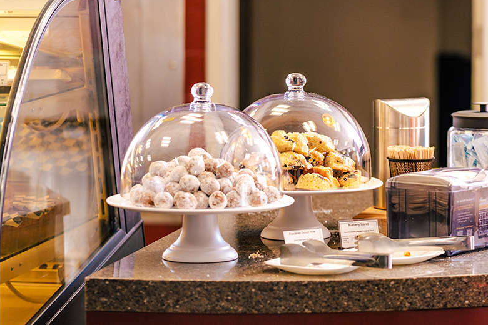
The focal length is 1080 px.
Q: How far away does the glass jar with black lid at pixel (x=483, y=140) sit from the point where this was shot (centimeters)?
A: About 196.4 cm from the camera.
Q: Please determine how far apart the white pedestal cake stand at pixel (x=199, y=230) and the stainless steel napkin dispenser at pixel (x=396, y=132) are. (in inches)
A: roughly 17.3 in
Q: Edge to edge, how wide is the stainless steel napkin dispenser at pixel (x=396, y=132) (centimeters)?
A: Maybe 10.5 cm.
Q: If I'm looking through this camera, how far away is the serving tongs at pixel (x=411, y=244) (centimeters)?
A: I'd estimate 176.7 cm.
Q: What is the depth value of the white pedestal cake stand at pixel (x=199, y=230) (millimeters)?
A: 1761 mm, roughly.
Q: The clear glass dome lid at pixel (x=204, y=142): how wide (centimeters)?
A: 24.0 cm
